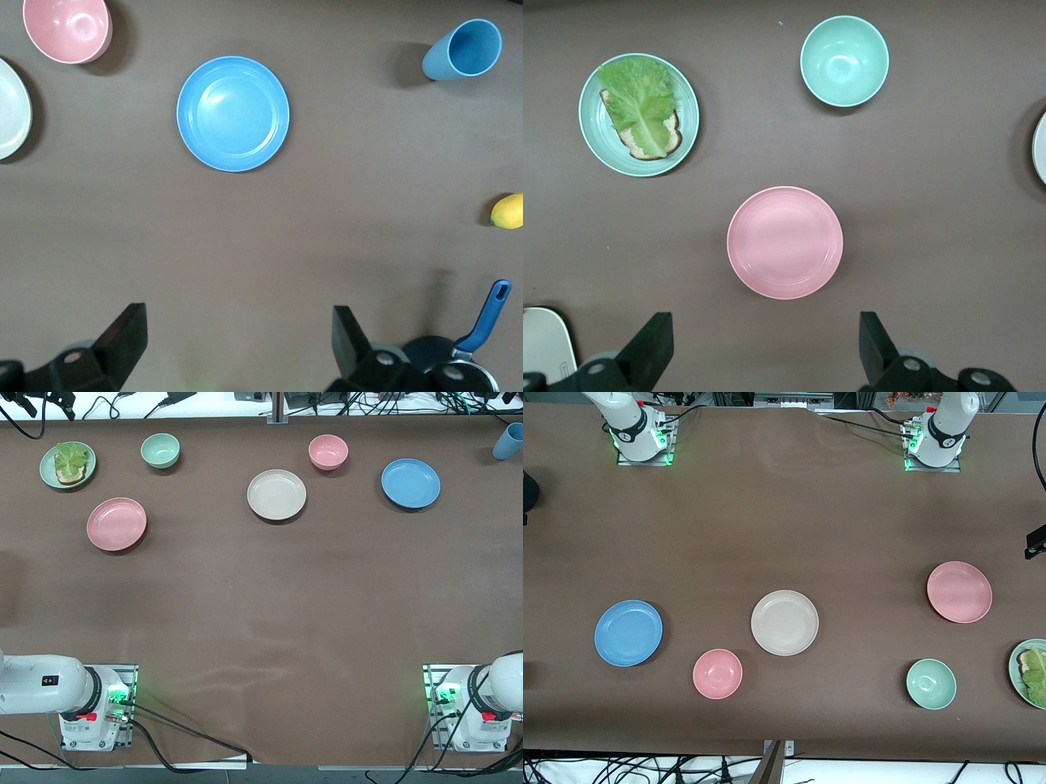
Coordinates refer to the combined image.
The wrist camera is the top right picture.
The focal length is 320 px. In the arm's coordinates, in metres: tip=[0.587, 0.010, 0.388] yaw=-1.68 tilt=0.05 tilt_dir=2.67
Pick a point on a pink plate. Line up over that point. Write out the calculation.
Pink plate: pixel (785, 243)
Where the gripper would land: (785, 204)
Offset right in the picture ≈ 0.000 m
Offset up in the picture ≈ -0.069 m
Picture right, in the arm's axes = (cos(yaw), sin(yaw)) = (cos(-1.68), sin(-1.68)) = (-0.109, -0.994)
Picture up, in the arm's axes = (-sin(yaw), cos(yaw)) = (0.994, -0.109)
Move = offset right × picture right + offset up × picture up = 0.000 × (-0.109, -0.994) + (-0.069) × (0.994, -0.109) = (-0.069, 0.008) m
Goal = tip + move = (0.587, 0.010) + (-0.069, 0.008) = (0.518, 0.018) m
Length of the move = √((-0.069)² + 0.008²) = 0.069 m
Already lined up (within 0.02 m)? 0.069 ≥ 0.02, so no
